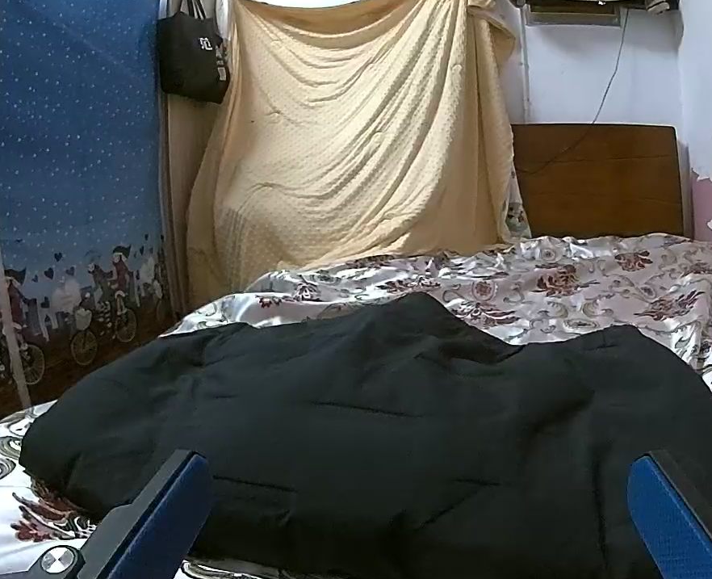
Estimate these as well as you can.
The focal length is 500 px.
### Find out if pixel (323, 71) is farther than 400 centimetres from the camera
No

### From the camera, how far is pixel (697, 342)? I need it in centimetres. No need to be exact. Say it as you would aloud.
Sixty centimetres

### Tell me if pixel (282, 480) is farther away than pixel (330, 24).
No

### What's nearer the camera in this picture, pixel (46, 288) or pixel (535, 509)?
Pixel (535, 509)

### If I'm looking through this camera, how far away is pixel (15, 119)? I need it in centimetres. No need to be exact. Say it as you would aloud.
Ninety-four centimetres

